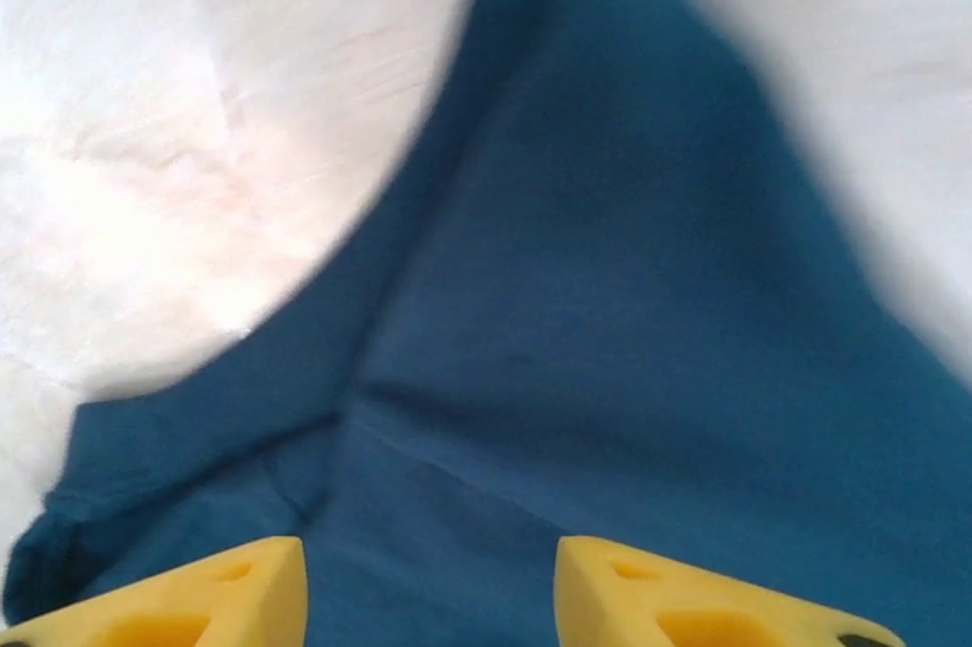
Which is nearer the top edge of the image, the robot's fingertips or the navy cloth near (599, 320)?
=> The navy cloth near (599, 320)
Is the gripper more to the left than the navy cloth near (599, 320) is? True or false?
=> True
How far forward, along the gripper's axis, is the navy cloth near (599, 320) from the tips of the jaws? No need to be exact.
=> 0.07 m
